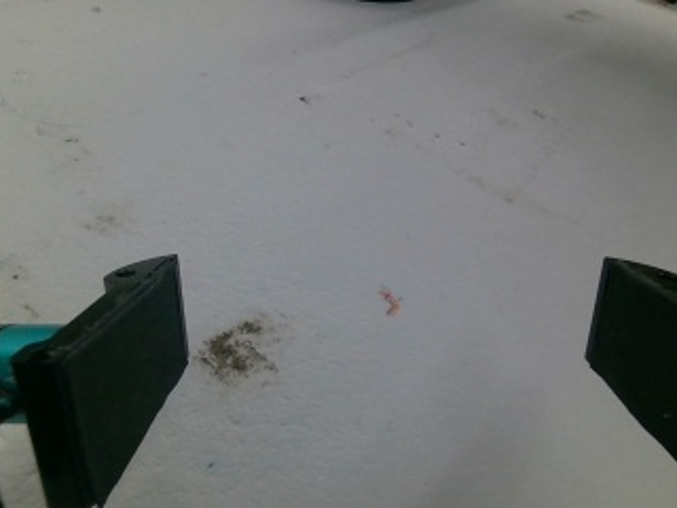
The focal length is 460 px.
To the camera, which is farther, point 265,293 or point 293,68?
point 293,68

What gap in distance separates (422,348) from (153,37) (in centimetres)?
24.6

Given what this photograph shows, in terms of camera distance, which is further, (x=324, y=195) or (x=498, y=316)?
(x=324, y=195)

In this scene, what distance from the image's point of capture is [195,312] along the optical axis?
0.486 ft

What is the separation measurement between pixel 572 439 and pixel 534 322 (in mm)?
43

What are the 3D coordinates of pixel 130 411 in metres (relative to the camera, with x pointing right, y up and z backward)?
(-0.032, -0.025, -0.071)

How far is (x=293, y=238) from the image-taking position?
0.178 meters

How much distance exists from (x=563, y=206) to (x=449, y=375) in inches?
4.77

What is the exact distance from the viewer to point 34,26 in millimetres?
262

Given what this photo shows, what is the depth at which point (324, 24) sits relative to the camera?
0.330 metres

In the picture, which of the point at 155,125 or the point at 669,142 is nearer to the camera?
the point at 155,125

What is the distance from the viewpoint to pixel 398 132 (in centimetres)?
24.3

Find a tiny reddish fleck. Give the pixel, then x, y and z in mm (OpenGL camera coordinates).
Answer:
[390, 303], at (18, -18, -163)

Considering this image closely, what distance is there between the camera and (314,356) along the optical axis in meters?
0.144

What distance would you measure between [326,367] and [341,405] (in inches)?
0.50

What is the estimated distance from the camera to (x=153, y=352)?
0.261 feet

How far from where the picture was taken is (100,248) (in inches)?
6.31

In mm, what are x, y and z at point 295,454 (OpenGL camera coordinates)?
(-12, -54, -123)
